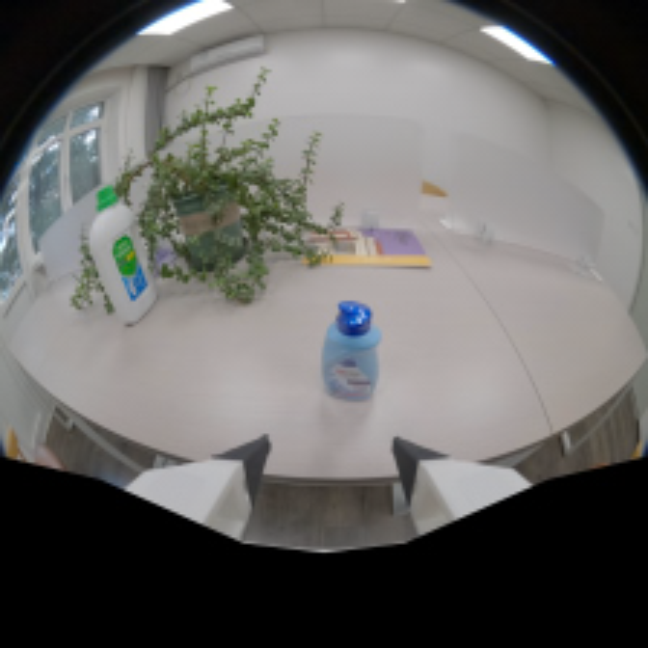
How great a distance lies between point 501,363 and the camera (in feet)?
0.906

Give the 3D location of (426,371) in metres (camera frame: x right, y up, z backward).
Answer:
(0.121, -0.054, -0.278)

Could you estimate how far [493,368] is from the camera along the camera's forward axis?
271mm

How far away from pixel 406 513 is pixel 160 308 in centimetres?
97.9

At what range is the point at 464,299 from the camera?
38.4cm

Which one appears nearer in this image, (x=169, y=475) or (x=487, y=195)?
(x=169, y=475)

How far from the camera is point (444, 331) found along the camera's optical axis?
32.8 centimetres

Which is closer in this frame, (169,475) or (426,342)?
(169,475)

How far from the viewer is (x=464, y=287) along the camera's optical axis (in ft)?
1.345

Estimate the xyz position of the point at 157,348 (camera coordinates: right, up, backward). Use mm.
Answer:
(-249, -34, -318)

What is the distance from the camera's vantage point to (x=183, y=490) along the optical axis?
63 millimetres

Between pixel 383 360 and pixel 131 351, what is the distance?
0.377m

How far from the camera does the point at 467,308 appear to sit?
366 mm

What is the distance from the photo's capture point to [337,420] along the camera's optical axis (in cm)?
23.7

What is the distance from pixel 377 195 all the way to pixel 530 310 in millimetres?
428

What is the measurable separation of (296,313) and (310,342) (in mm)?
64

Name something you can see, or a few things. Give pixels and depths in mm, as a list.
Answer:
- small blue bottle (351, 351): 205 mm
- green label (122, 261): 310 mm
- pale table (478, 363): 280 mm
- leafy potted plant (218, 203): 372 mm

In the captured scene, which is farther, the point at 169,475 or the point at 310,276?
the point at 310,276
